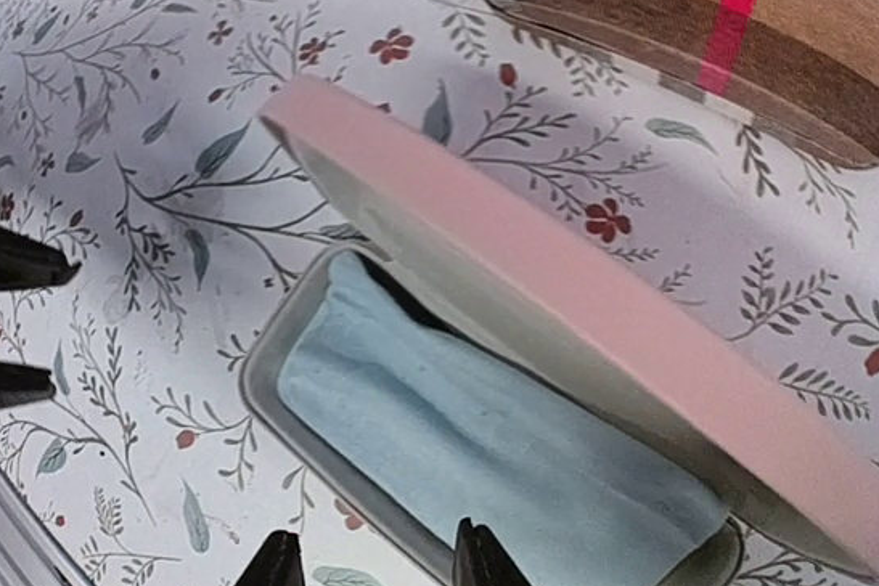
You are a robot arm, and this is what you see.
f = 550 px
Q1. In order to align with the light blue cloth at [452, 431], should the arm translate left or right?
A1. right

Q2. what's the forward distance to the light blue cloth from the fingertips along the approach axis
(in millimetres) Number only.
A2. 61

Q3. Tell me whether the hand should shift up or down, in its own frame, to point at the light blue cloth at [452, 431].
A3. down

